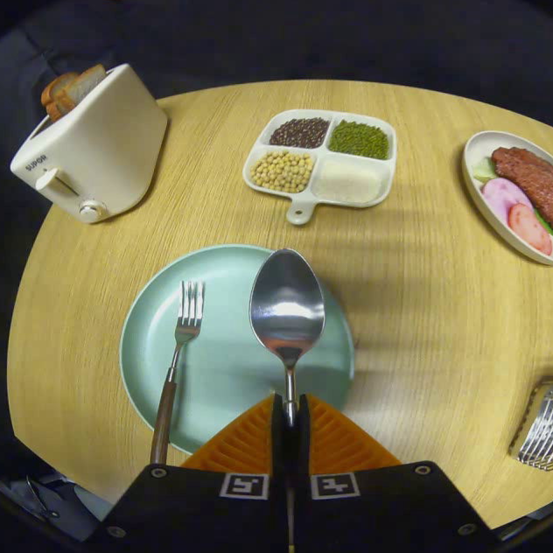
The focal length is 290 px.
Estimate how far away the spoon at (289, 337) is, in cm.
16.2
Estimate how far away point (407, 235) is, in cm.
26.6
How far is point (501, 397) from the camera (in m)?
0.20
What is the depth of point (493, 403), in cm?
19.7
